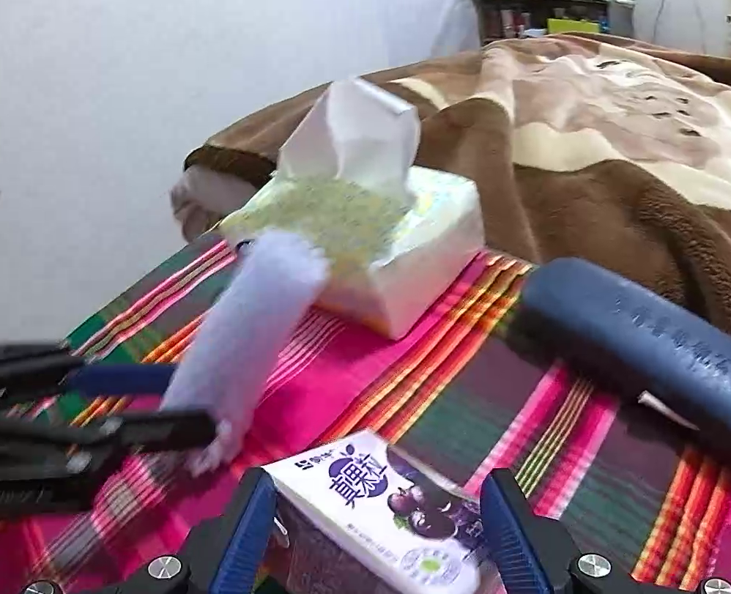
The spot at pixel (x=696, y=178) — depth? roughly 0.400 metres
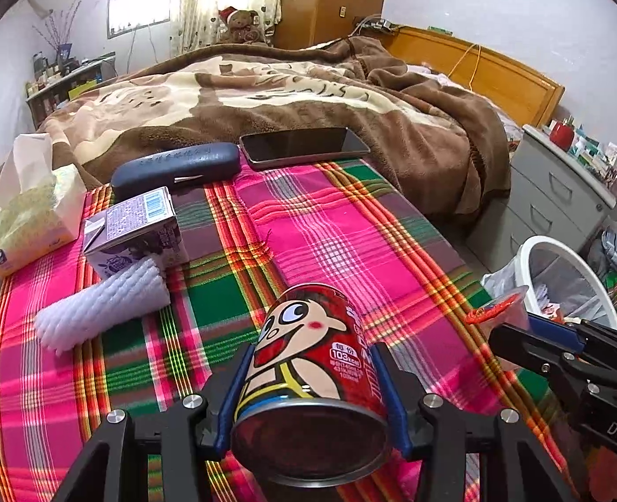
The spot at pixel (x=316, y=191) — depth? roughly 0.269 metres
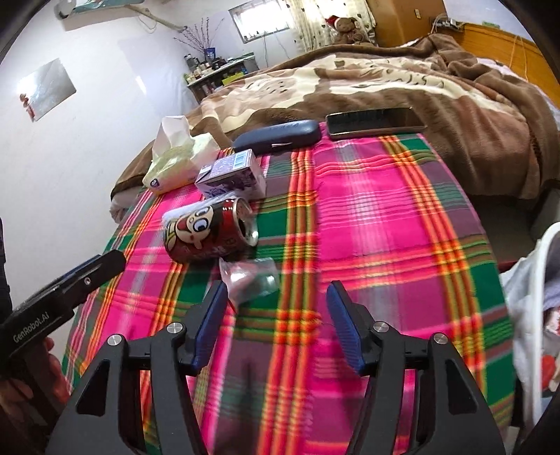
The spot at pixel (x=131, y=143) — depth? roughly 1.265 metres
